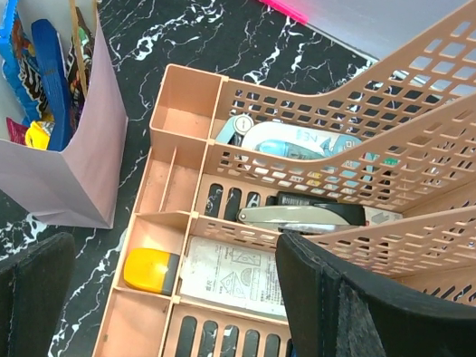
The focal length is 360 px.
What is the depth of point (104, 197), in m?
0.359
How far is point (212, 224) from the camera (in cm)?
35.4
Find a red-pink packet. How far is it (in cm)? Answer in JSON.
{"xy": [16, 130], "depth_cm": 34.3}
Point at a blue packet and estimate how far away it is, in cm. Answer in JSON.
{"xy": [44, 34], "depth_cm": 29.3}
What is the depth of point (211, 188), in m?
0.442
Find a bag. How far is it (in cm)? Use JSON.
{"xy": [66, 187], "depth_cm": 28.5}
